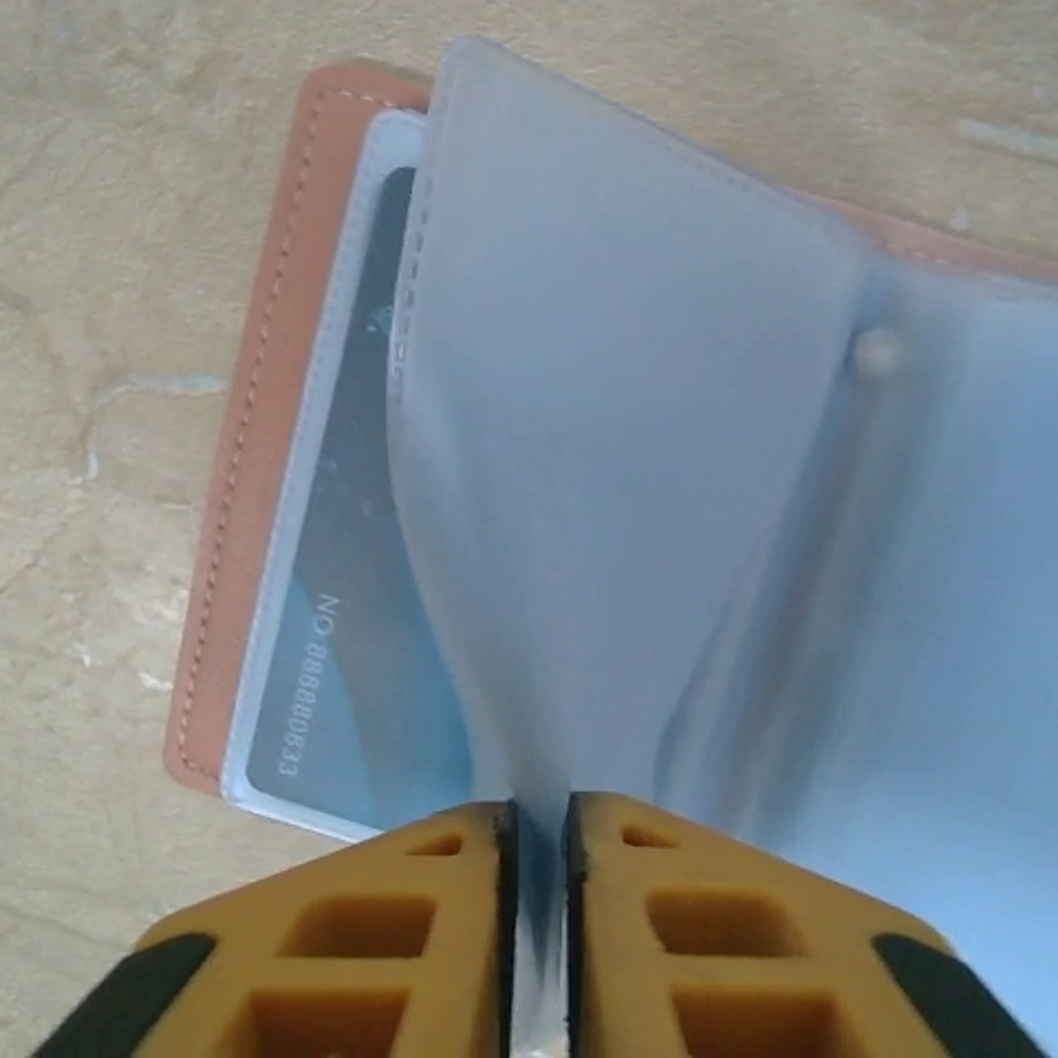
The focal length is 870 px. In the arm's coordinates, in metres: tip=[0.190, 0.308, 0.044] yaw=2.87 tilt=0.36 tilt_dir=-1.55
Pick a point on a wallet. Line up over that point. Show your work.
Wallet: pixel (805, 523)
Spot straight below the gripper: (545, 836)
Offset right in the picture: about 0.032 m
Offset up in the picture: about 0.031 m
Picture right, in the arm's axes = (cos(yaw), sin(yaw)) = (cos(2.87), sin(2.87)) = (-0.963, 0.268)
Picture up, in the arm's axes = (-sin(yaw), cos(yaw)) = (-0.268, -0.963)
Move = offset right * picture right + offset up * picture up = 0.032 * (-0.963, 0.268) + 0.031 * (-0.268, -0.963) = (-0.039, -0.021) m
Goal = tip + move = (0.190, 0.308) + (-0.039, -0.021) = (0.151, 0.287) m
Length of the move = sqrt((-0.039)^2 + (-0.021)^2) = 0.044 m
Lined up to begin with (within 0.02 m)? 0.044 >= 0.02, so no
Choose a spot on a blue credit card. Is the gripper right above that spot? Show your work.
Blue credit card: pixel (360, 732)
Spot straight below the gripper: (545, 836)
Offset right in the picture: about -0.031 m
Offset up in the picture: about -0.003 m
Picture right, in the arm's axes = (cos(yaw), sin(yaw)) = (cos(2.87), sin(2.87)) = (-0.963, 0.268)
Picture up, in the arm's axes = (-sin(yaw), cos(yaw)) = (-0.268, -0.963)
Move = offset right * picture right + offset up * picture up = -0.031 * (-0.963, 0.268) + (-0.003) * (-0.268, -0.963) = (0.031, -0.005) m
Goal = tip + move = (0.190, 0.308) + (0.031, -0.005) = (0.221, 0.303) m
Length of the move = sqrt(0.031^2 + (-0.005)^2) = 0.031 m
Lined up (within 0.02 m)? 0.031 >= 0.02, so no
